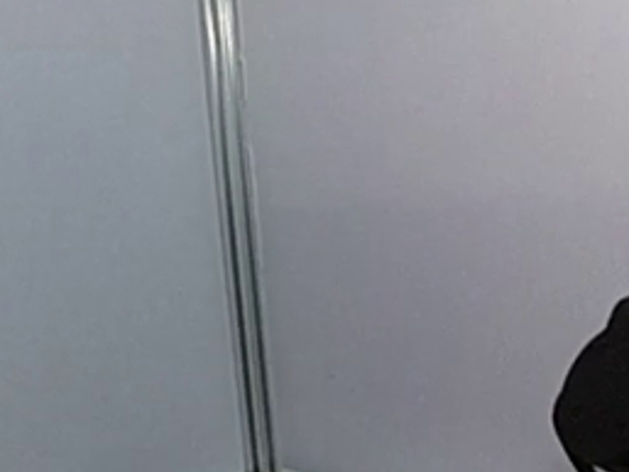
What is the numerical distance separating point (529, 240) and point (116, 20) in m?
0.489

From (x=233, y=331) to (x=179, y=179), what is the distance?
20.2 centimetres

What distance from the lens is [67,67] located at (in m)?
0.780

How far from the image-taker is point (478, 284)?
87.1cm

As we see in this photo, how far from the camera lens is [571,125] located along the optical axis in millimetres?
808

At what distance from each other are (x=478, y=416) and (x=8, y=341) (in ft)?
1.648

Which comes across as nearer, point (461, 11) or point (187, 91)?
point (461, 11)

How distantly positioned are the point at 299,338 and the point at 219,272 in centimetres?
12.5

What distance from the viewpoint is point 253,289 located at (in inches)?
39.56

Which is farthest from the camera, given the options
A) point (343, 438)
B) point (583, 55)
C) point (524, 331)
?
point (343, 438)

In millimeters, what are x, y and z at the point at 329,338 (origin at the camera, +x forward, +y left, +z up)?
(967, -17, -121)

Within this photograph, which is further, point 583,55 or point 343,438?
point 343,438

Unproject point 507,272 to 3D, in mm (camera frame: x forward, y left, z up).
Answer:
(854, -203, -35)

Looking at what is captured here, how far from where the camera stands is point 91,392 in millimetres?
778

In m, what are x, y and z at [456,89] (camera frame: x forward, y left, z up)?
(0.864, -0.150, 0.158)

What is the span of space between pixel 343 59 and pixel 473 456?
0.468m

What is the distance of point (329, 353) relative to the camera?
968 mm

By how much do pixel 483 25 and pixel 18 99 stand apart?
471mm

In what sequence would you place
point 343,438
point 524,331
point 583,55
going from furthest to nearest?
1. point 343,438
2. point 524,331
3. point 583,55

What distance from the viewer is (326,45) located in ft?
3.066

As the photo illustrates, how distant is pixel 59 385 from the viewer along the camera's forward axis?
0.744 metres

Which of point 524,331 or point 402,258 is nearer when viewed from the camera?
point 524,331

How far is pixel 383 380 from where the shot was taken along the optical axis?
93.7 centimetres
